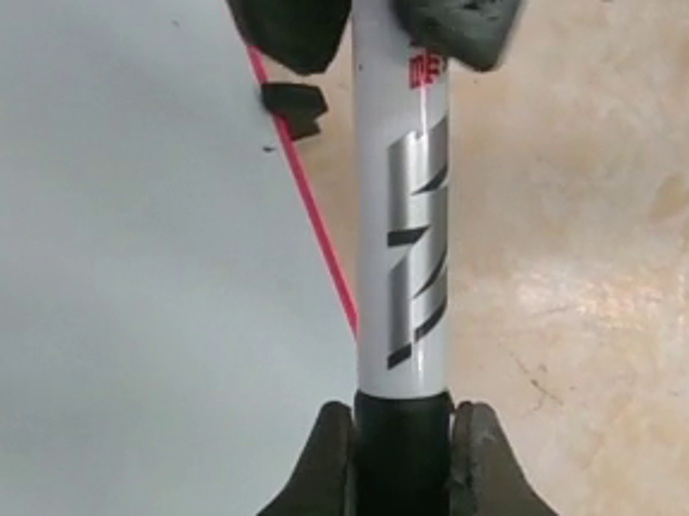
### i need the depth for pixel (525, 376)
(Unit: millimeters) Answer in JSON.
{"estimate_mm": 455}

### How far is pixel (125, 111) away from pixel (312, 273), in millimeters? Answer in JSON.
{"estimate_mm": 99}

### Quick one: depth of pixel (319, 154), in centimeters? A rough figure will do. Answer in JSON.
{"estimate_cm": 46}

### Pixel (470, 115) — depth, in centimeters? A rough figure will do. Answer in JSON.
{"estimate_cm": 49}

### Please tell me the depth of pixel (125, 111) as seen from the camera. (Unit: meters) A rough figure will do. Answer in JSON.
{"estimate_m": 0.38}

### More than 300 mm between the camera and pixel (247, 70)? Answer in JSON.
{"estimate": true}

